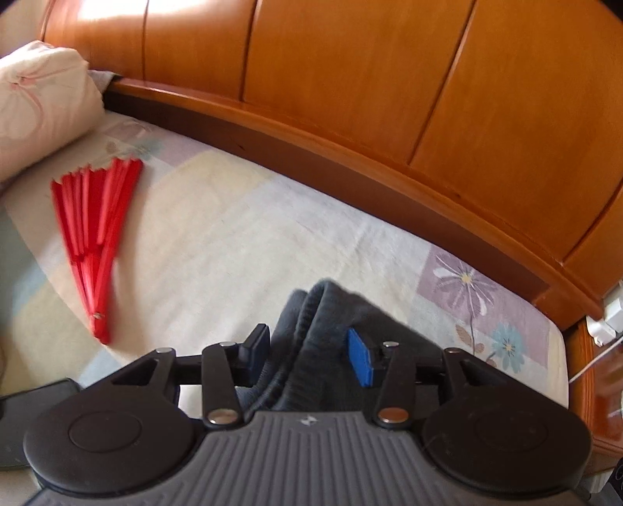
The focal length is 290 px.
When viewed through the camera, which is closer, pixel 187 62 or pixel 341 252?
pixel 341 252

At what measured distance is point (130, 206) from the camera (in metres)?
0.320

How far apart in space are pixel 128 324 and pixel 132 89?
0.478m

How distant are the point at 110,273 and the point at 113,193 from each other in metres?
0.123

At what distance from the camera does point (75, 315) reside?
0.225 metres

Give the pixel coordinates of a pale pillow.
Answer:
(39, 109)

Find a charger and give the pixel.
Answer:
(608, 319)

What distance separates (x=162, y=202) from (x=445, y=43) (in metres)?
0.383

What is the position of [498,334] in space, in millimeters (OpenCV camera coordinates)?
(230, 87, 291)

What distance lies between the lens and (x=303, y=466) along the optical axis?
45 millimetres

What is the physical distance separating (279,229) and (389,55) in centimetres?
24.2

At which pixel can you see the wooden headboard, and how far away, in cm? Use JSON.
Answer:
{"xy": [351, 78], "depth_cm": 29.2}

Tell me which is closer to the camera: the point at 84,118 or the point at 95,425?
the point at 95,425

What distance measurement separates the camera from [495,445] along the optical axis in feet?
0.138

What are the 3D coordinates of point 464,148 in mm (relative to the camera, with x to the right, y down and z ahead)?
(178, -130, 279)

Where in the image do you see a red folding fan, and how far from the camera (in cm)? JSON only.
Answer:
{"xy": [94, 234], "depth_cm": 26.9}

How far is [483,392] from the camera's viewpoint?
2.38 inches

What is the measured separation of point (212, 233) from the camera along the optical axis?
0.317m

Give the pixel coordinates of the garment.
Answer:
(323, 311)

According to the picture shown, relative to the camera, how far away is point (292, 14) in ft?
0.869

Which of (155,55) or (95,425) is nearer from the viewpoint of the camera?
(95,425)

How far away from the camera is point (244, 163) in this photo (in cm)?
40.5
